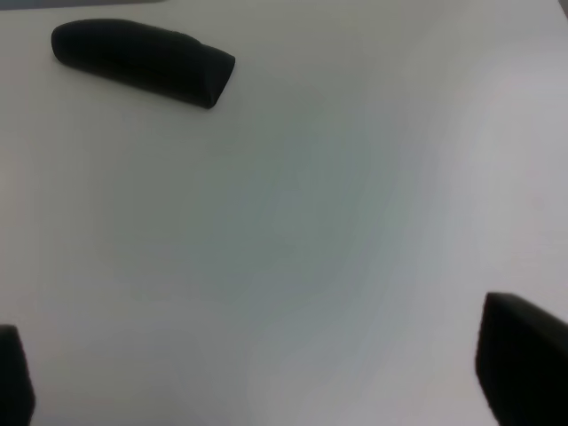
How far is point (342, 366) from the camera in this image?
0.907ft

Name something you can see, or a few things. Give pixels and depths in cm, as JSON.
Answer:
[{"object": "pouch", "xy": [142, 61], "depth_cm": 34.7}]

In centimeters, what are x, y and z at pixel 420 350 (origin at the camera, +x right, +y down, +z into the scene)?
(6.9, 7.0, 28.3)

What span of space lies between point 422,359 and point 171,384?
0.420 feet

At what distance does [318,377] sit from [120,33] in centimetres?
24.6

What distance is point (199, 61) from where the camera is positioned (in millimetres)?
347

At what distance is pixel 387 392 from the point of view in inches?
10.65

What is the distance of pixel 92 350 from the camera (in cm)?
27.4

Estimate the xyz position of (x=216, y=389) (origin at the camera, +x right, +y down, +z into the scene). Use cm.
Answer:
(-3.6, 8.5, 26.6)

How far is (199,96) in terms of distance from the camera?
349mm

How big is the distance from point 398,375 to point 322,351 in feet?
0.13

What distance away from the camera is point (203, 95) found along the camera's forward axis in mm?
348

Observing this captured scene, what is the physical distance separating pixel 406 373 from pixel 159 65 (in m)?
0.24

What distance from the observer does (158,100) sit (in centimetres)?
35.8

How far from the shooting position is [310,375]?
0.27 meters
